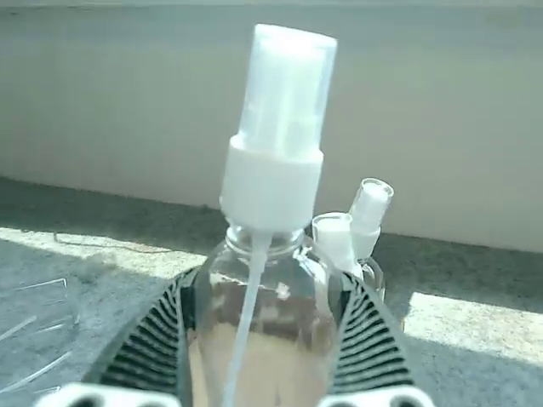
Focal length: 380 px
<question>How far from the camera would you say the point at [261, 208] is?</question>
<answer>Its depth is about 8.9 centimetres.</answer>
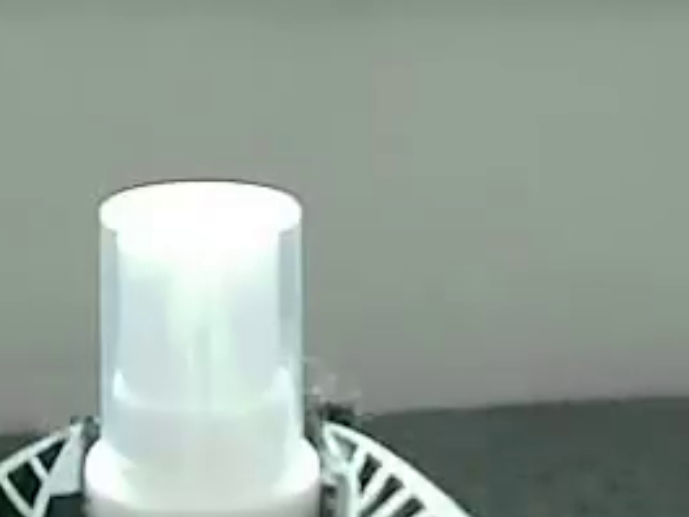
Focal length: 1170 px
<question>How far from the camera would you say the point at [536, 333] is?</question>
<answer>Its depth is about 59.0 centimetres.</answer>
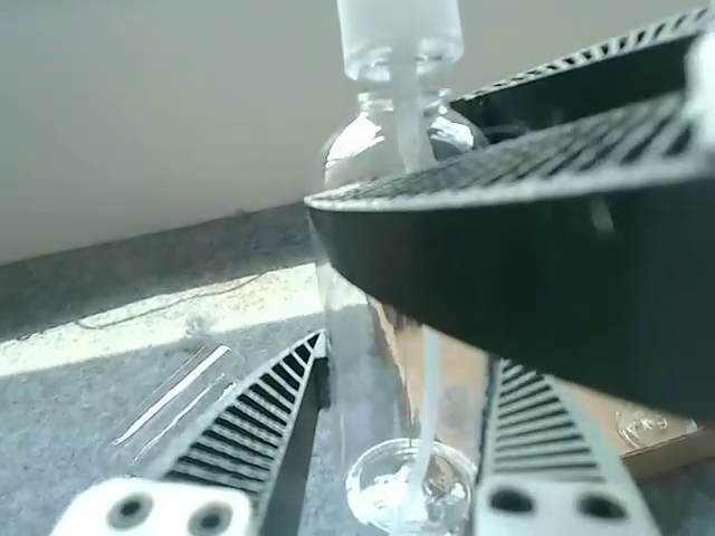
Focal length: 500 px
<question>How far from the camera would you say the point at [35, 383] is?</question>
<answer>Its depth is about 35.4 centimetres.</answer>
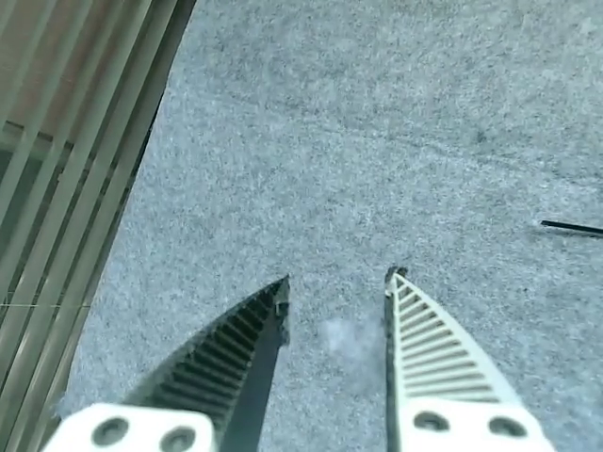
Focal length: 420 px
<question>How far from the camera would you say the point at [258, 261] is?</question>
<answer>Its depth is about 29.5 centimetres.</answer>
